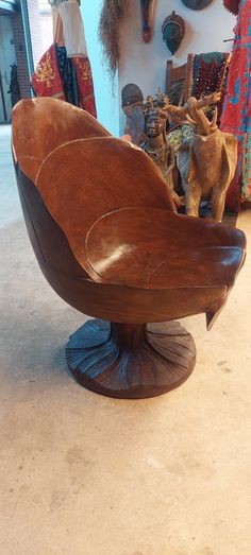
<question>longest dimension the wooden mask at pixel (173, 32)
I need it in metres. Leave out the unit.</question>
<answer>0.25</answer>
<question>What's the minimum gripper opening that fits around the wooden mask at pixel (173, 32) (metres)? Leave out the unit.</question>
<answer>0.13</answer>
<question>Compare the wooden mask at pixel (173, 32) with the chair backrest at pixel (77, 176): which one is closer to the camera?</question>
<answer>chair backrest</answer>
